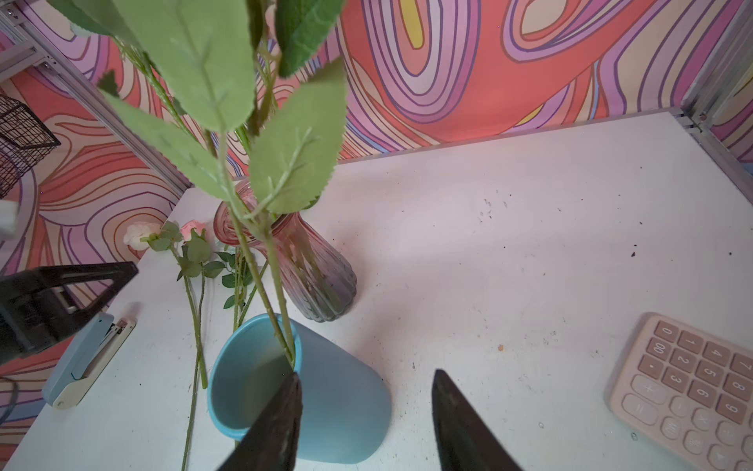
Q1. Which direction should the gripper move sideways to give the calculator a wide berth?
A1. left

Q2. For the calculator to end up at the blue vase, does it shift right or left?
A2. left

